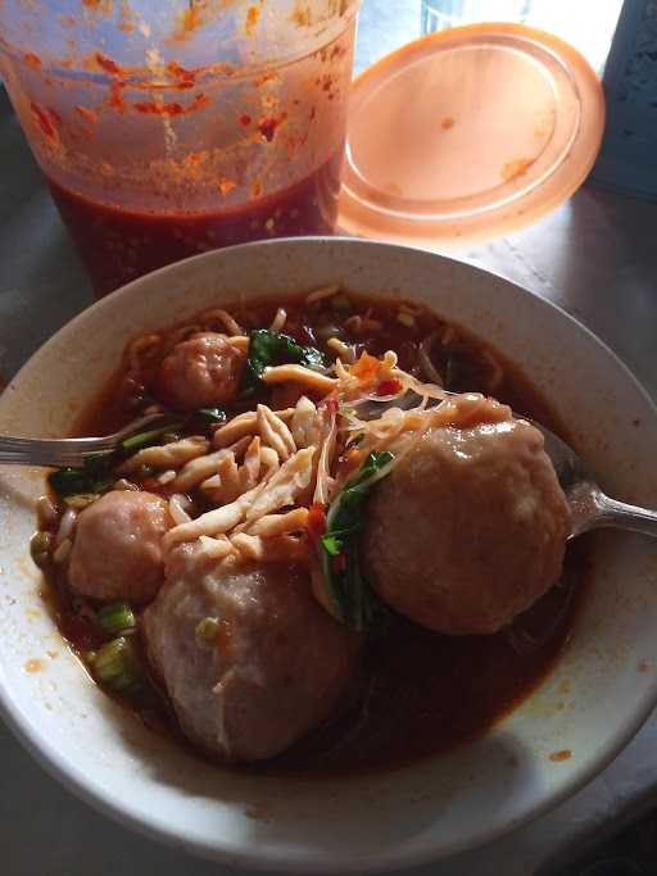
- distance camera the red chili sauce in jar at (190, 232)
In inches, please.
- Its depth is about 18.0 inches.
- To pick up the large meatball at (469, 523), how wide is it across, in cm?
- Approximately 5.6 centimetres.
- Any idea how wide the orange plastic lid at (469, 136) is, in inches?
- roughly 4.7 inches
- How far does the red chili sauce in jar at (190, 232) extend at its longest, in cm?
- That's around 9.8 centimetres.
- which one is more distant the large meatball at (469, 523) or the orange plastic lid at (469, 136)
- The orange plastic lid is deeper.
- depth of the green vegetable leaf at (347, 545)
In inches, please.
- Its depth is about 14.3 inches.
